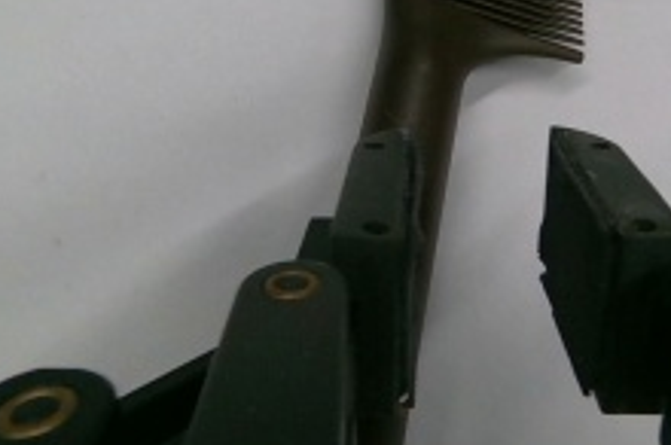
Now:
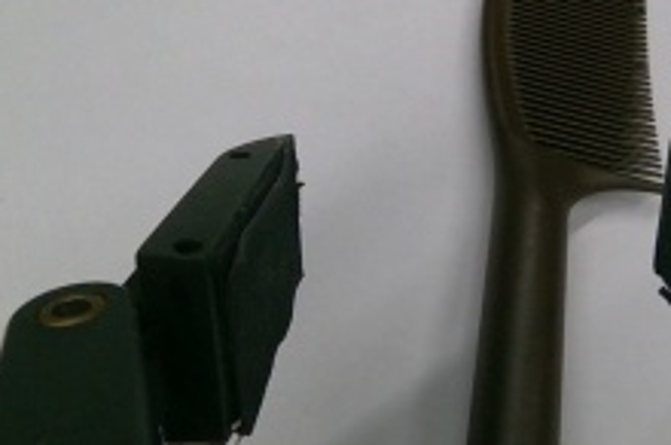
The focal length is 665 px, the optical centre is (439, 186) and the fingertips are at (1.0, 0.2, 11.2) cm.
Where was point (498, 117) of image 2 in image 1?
out of view
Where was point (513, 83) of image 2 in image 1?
out of view
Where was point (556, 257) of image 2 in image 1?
[442, 129]
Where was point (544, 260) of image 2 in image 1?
[427, 131]
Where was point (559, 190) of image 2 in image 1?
[456, 53]
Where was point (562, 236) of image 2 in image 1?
[453, 105]
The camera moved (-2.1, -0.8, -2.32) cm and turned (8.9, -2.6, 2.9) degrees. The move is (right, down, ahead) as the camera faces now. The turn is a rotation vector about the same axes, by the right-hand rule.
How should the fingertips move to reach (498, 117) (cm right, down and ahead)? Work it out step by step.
Same point in image 1: out of view, so can't triangulate
Depth by eye ≈ 17.7 cm
Right of the camera = (x − centre x) × depth / focal length = (498 − 439) × 17.7 / 665 = 1.6 cm
Down from the camera = (y − centre y) × depth / focal length = (117 − 186) × 17.7 / 665 = -1.8 cm
From the fingertips = (right, down, depth) − fingertips = (1.6, -1.8, 17.7) − (1.0, 0.2, 11.2) = (0.6, -2.0, 6.5) cm
Between the fingers? no
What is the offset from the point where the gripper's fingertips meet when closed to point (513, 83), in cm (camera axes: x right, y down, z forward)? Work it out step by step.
Same point in image 1: out of view, so can't triangulate
Depth by eye ≈ 18.4 cm
Right of the camera = (x − centre x) × depth / focal length = (513 − 439) × 18.4 / 665 = 2.0 cm
Down from the camera = (y − centre y) × depth / focal length = (83 − 186) × 18.4 / 665 = -2.8 cm
From the fingertips = (right, down, depth) − fingertips = (2.0, -2.8, 18.4) − (1.0, 0.2, 11.2) = (1.0, -3.0, 7.2) cm
Between the fingers? no
